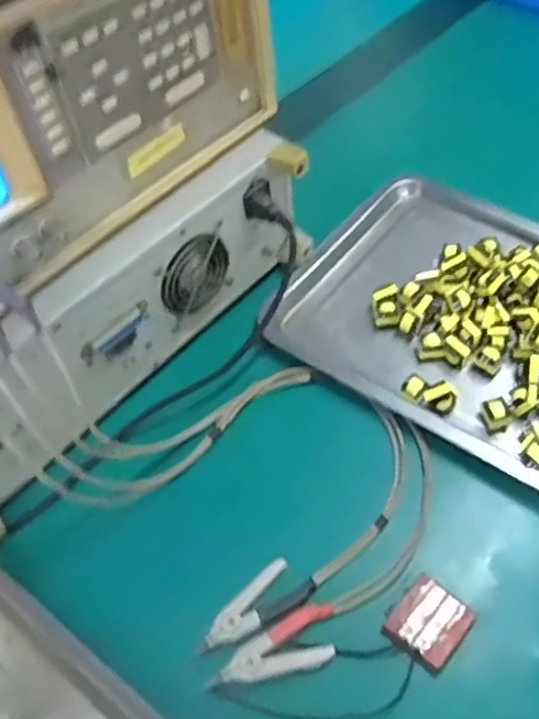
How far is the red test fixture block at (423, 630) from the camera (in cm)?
47.6
